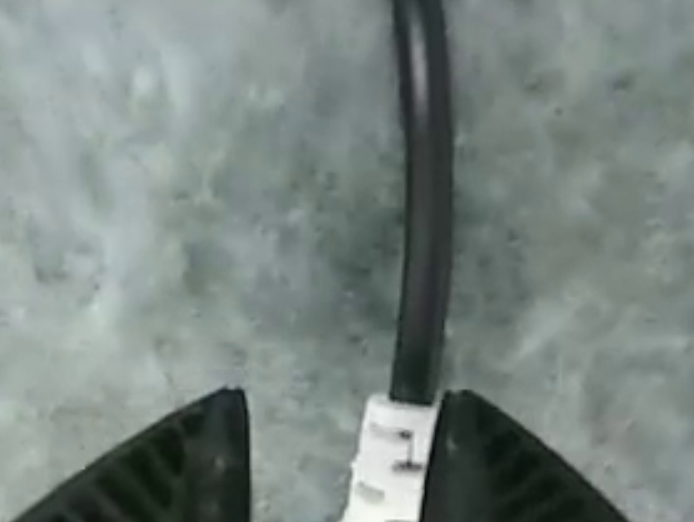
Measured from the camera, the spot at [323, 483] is 14.2 centimetres away.
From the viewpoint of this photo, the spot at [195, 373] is 13.8 centimetres away.
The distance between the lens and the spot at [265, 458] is 14.1 centimetres.
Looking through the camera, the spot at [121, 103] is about 12.9 centimetres away.
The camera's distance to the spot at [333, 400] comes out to 13.9 centimetres.
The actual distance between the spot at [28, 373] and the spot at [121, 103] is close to 3.5 centimetres.
